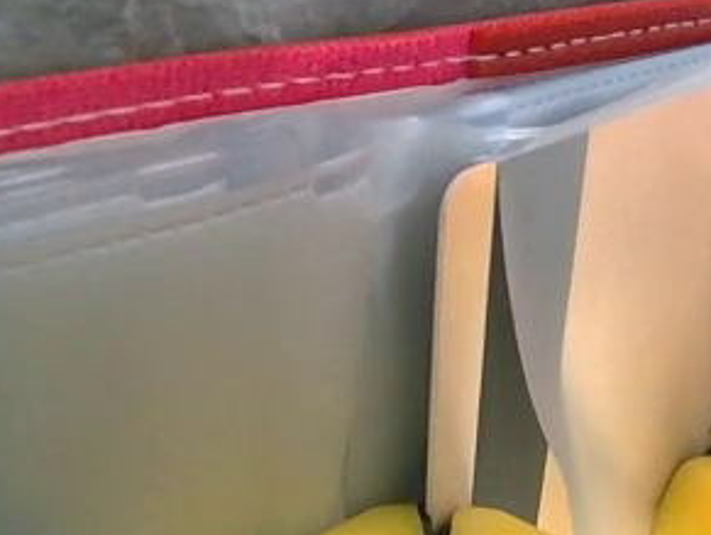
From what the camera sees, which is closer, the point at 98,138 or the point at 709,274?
the point at 98,138

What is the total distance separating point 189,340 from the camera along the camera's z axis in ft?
0.224

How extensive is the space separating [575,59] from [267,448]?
4.6 cm

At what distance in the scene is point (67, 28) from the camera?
6.5 centimetres

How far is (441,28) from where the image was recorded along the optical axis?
0.269ft

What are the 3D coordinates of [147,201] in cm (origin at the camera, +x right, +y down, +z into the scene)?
(-1.4, -0.4, 6.4)

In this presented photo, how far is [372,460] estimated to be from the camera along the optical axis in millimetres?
84

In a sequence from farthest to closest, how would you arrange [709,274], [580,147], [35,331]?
[709,274]
[580,147]
[35,331]

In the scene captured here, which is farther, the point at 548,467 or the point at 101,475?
the point at 548,467

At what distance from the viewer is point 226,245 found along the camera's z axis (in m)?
0.068

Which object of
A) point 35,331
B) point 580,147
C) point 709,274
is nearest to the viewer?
point 35,331

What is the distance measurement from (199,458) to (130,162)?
0.023m

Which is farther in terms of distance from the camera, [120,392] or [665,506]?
[665,506]

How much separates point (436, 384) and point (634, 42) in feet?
0.136

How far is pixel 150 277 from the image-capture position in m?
0.065

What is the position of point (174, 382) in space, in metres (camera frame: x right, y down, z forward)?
(-0.012, 0.008, 0.069)

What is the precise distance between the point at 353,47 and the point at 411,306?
0.022 meters

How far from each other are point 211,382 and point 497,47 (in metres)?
0.038

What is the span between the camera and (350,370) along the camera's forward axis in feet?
0.258

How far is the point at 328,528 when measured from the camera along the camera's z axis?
0.085m

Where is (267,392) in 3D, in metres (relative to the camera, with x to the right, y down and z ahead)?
(-0.007, 0.009, 0.074)

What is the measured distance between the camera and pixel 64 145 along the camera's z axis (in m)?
0.063
